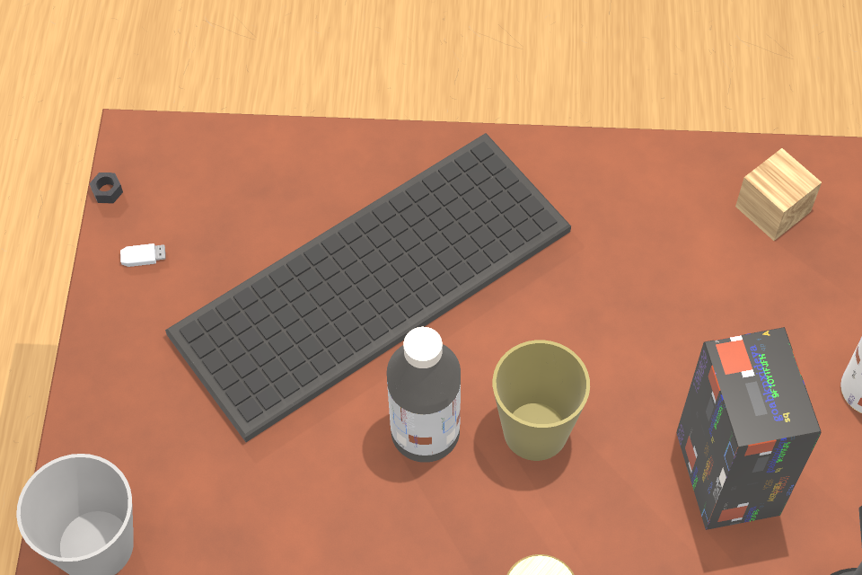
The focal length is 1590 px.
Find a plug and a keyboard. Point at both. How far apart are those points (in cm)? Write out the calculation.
Plug: pixel (142, 254), depth ≈ 145.6 cm
Keyboard: pixel (365, 285), depth ≈ 142.7 cm
Offset across the image ≈ 20.8 cm
Depth offset = 145.6 − 142.7 = 2.9 cm
Total distance = √(offset across the image² + depth offset²) = √(20.8² + 2.9²) = 21.0 cm
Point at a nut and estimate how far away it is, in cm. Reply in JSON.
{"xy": [106, 181], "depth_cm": 149.8}
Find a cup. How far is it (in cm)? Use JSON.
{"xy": [78, 515], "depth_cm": 133.3}
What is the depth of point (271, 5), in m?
2.39
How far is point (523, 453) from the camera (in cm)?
134.8
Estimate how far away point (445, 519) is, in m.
1.33
